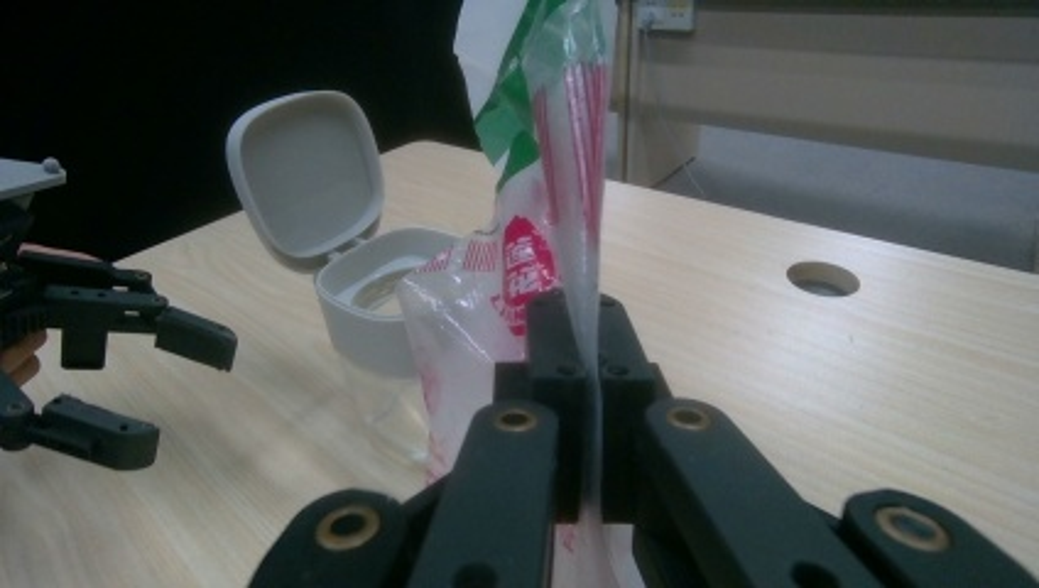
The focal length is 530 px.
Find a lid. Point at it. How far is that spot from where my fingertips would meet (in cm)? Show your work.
Where the fingertips would meet: at (560, 325), depth: about 11.2 cm
Lid: at (305, 170), depth: about 26.2 cm
Ahead = object depth - fingertip depth = 26.2 - 11.2 = 15.0 cm
Right of the fingertips: about -11.4 cm
Down from the fingertips: about -6.7 cm
Distance = sqrt(ahead^2 + right^2 + down^2) = sqrt(15.0^2 + (-11.4)^2 + (-6.7)^2) = 20.0 cm
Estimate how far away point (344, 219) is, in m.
0.287
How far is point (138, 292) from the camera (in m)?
0.280
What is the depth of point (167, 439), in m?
0.318
